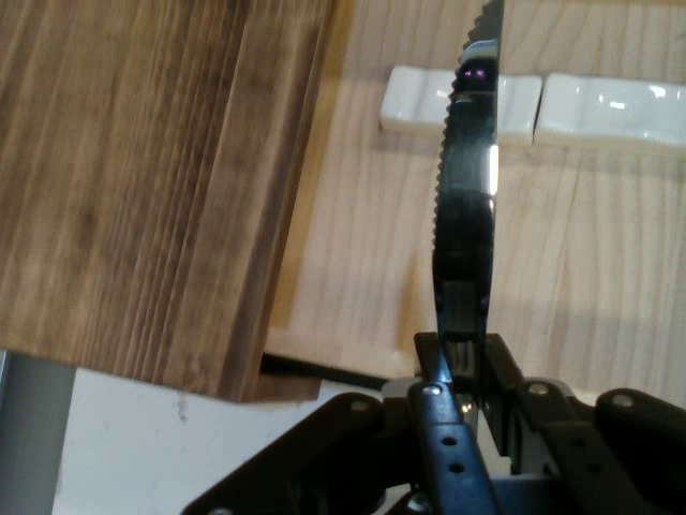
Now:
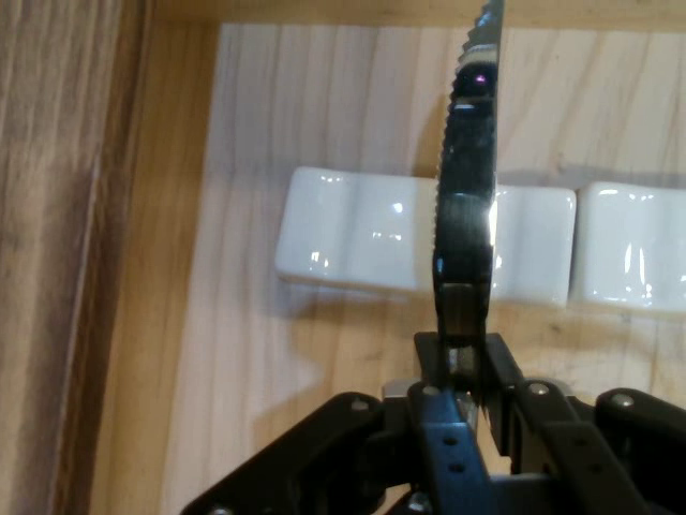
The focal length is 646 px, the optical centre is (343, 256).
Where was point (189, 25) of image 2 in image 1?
out of view
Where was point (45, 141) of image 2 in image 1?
[298, 17]
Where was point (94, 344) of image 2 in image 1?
[311, 102]
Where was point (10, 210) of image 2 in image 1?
[281, 45]
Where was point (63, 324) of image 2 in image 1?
[302, 89]
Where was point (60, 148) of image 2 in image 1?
[304, 20]
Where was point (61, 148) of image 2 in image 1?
[305, 20]
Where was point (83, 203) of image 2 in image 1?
[313, 41]
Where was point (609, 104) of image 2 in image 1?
[566, 40]
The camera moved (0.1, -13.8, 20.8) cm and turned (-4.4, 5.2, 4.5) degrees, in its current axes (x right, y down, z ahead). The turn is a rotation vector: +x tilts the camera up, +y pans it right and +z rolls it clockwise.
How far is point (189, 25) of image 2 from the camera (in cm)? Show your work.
Match in image 1: out of view, so can't triangulate
Estimated depth ~ 27.7 cm
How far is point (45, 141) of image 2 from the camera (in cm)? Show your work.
Match in image 1: (298, 17)
Lens distortion: small
Without the rotation = (298, 17) rotated by (4.4, -5.2, -4.5) degrees = (215, -38)
Parallax in y = -38 - 141 = -179 px
Pixels from centre = -38 - 256 = -294 px
Depth = (focal length * move down - pixels from centre * move ahead) / parallax = (646 * (-13.8) - (-294) * 20.8) / (-179) = (-8914.8 - (-6115.2)) / (-179) = -2799.6 / (-179) = 15.6 cm
